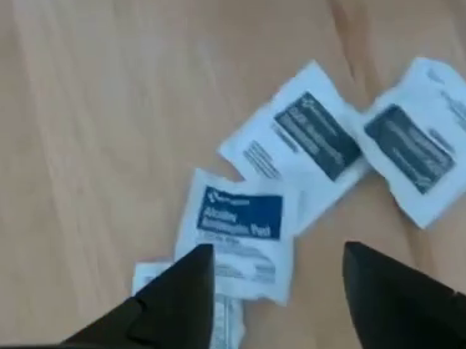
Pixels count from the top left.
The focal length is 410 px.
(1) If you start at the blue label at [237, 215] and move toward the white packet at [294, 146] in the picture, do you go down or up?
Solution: up
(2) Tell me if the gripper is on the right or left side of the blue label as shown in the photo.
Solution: right
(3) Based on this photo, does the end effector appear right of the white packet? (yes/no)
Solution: no
